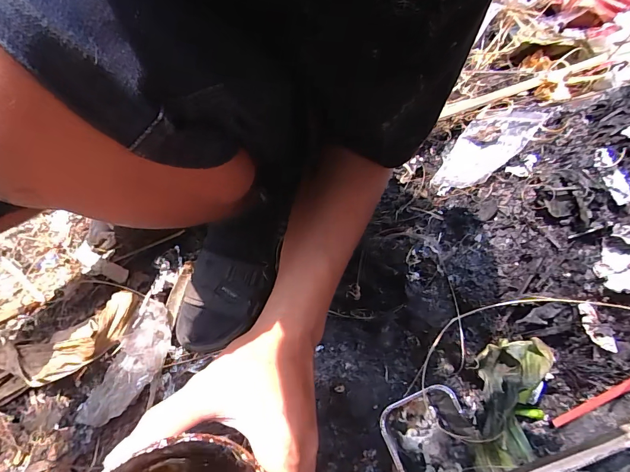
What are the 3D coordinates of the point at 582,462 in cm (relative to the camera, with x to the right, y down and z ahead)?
(17.9, 15.1, 24.7)

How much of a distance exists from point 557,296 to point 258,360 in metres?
0.271

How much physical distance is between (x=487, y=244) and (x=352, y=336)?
0.573ft

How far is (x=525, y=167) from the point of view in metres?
0.389

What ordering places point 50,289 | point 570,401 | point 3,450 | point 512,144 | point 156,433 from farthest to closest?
point 50,289
point 3,450
point 512,144
point 570,401
point 156,433

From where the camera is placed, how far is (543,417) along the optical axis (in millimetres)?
344

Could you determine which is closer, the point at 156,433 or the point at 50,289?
the point at 156,433

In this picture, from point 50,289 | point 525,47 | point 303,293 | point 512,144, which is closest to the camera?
point 303,293

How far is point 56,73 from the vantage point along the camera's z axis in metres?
0.138

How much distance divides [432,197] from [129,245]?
50.2 centimetres

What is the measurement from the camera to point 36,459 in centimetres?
46.7

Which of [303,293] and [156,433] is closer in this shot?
[156,433]

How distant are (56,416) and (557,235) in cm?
64.2

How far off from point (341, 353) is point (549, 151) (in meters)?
0.309

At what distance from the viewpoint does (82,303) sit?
57.9 cm

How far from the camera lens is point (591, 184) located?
0.323 meters

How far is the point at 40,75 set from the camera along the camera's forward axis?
13.5cm

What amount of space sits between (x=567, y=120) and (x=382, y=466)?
419 millimetres

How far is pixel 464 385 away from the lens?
1.248 feet

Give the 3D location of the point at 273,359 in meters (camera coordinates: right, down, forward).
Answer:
(-0.028, 0.083, 0.249)

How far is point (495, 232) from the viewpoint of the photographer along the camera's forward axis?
0.383m

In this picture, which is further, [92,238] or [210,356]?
[92,238]

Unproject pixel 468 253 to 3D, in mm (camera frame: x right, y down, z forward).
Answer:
(164, 19, 392)
